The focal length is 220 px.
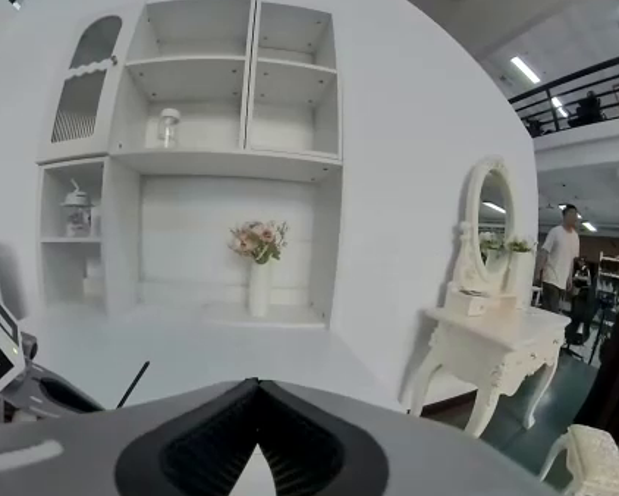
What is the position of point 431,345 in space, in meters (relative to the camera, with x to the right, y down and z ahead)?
(0.606, 0.446, 0.981)

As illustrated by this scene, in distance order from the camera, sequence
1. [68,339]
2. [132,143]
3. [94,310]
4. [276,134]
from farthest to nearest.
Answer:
[276,134] > [132,143] > [94,310] > [68,339]

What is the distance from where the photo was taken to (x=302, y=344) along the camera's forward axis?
56.0 centimetres

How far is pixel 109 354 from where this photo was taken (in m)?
0.324

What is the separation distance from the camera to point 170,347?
0.422 m

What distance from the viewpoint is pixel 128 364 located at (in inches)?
12.39

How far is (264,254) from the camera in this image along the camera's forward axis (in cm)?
64.2

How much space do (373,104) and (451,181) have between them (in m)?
0.536

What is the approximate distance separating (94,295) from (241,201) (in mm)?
723

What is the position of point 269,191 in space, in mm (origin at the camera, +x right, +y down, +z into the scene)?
(-146, -214, 819)

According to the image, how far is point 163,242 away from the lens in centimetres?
70.5

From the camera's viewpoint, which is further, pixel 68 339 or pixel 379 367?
pixel 379 367

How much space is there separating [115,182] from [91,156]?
4.17 inches

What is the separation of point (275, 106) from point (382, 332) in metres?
1.074

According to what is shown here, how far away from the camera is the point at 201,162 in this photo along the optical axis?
1.989 feet

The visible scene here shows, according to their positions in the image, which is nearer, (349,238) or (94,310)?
(94,310)

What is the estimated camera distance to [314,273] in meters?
0.826

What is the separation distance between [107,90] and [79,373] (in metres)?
0.763

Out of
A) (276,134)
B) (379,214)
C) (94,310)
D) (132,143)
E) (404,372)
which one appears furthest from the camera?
(404,372)

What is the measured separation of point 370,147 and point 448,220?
54.2cm

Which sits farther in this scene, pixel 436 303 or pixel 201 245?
pixel 436 303

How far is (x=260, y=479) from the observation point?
0.249 metres

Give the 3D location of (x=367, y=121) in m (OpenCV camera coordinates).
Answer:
(0.261, -0.537, 0.911)
